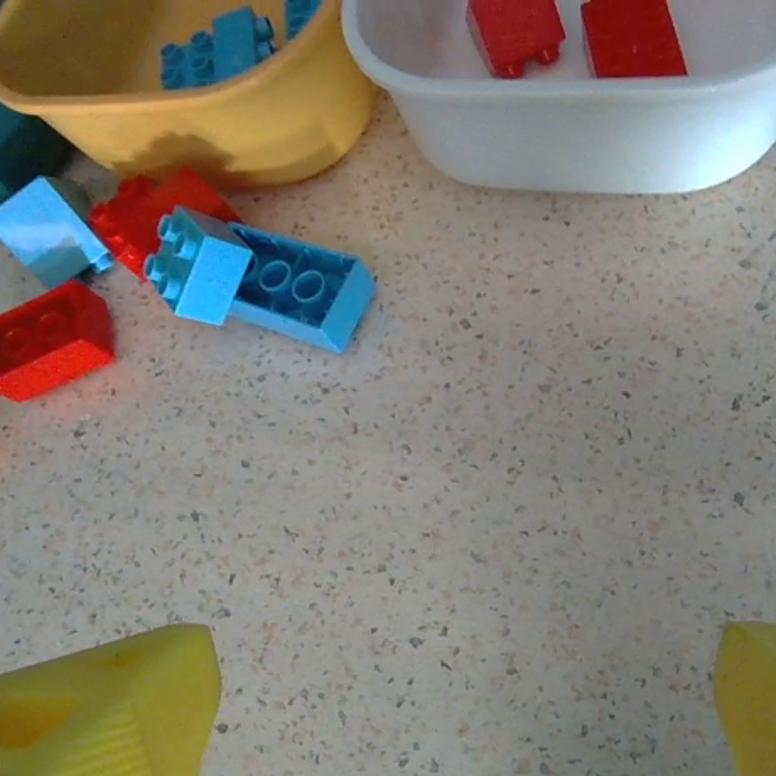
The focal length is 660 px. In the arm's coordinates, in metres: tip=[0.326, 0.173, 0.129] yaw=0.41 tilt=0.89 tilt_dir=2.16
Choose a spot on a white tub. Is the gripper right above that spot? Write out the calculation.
White tub: pixel (550, 130)
Going straight down, the gripper lands at: (551, 678)
Offset right in the image ≈ 0.016 m
Offset up in the image ≈ 0.162 m
Image right, in the arm's axes = (cos(yaw), sin(yaw)) = (cos(0.41), sin(0.41)) = (0.917, 0.399)
Image up, in the arm's axes = (-sin(yaw), cos(yaw)) = (-0.399, 0.917)
Move = offset right × image right + offset up × image up = 0.016 × (0.917, 0.399) + 0.162 × (-0.399, 0.917) = (-0.050, 0.155) m
Target = tip + move = (0.326, 0.173) + (-0.050, 0.155) = (0.276, 0.328) m
Length of the move = √((-0.050)² + 0.155²) = 0.163 m
Lined up (within 0.02 m)? 0.163 ≥ 0.02, so no
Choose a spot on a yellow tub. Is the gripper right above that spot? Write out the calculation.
Yellow tub: pixel (75, 63)
Going straight down, the gripper lands at: (551, 678)
Offset right in the image ≈ -0.200 m
Offset up in the image ≈ 0.268 m
Image right, in the arm's axes = (cos(yaw), sin(yaw)) = (cos(0.41), sin(0.41)) = (0.917, 0.399)
Image up, in the arm's axes = (-sin(yaw), cos(yaw)) = (-0.399, 0.917)
Move = offset right × image right + offset up × image up = -0.200 × (0.917, 0.399) + 0.268 × (-0.399, 0.917) = (-0.290, 0.166) m
Target = tip + move = (0.326, 0.173) + (-0.290, 0.166) = (0.036, 0.339) m
Length of the move = √((-0.290)² + 0.166²) = 0.334 m
Lined up (within 0.02 m)? 0.334 ≥ 0.02, so no
